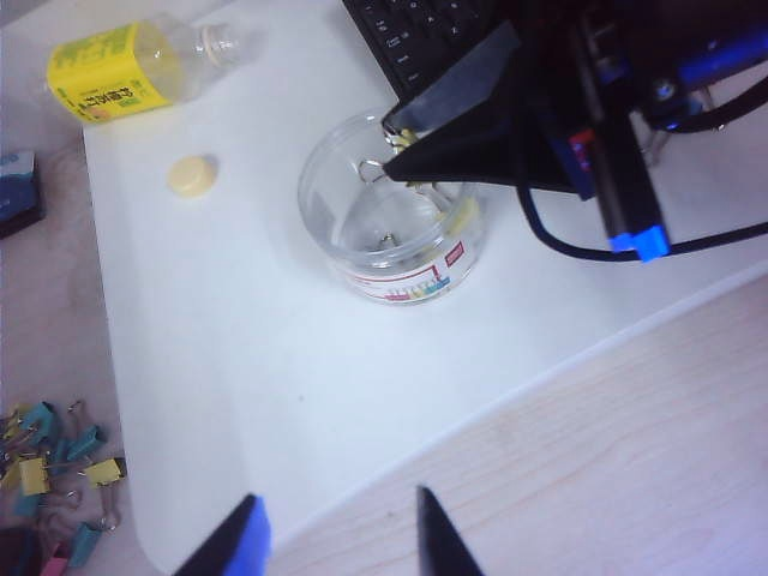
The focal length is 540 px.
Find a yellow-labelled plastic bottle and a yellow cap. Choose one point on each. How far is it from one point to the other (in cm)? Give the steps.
Yellow-labelled plastic bottle: at (145, 65), depth ≈ 43.5 cm
Yellow cap: at (193, 174), depth ≈ 42.0 cm
Gap across the image ≈ 10.0 cm
Depth gap = 43.5 - 42.0 = 1.5 cm
Total distance = √(gap across the image² + depth gap²) = √(10.0² + 1.5²) = 10.1 cm
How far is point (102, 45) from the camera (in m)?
0.442
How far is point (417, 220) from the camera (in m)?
0.361
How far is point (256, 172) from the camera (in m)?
0.420
